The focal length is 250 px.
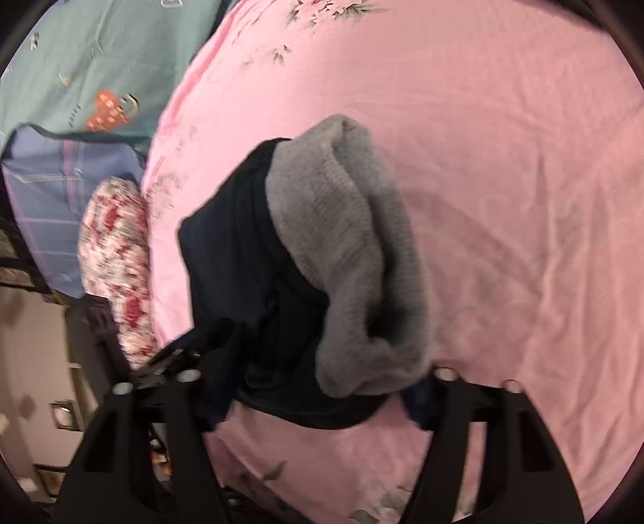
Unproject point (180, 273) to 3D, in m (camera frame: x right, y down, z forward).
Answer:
(-0.235, 0.017, 0.374)

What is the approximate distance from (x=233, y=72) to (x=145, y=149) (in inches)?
18.01

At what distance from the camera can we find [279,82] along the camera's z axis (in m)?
0.215

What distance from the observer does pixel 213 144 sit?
0.308 metres

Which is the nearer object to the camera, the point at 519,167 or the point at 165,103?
the point at 519,167

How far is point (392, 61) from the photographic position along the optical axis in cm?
13.0

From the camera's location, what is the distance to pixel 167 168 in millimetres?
468

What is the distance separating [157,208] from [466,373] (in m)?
0.662

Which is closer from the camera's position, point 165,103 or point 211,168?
point 211,168

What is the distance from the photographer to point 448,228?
11.0cm

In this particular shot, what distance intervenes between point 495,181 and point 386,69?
0.114m

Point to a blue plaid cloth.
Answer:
[48,202]

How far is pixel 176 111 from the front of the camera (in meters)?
0.402

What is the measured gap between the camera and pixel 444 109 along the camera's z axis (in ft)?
0.357

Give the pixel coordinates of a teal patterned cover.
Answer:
(89,61)

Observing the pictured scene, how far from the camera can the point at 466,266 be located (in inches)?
4.02

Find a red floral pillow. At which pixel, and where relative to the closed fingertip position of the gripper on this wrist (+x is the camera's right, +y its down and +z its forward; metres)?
[117, 262], offset (-0.536, -0.038, 0.370)

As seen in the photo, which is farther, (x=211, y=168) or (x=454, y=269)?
(x=211, y=168)

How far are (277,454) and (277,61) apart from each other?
1.373 ft

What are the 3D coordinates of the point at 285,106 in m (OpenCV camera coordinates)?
(-0.032, -0.152, 0.206)
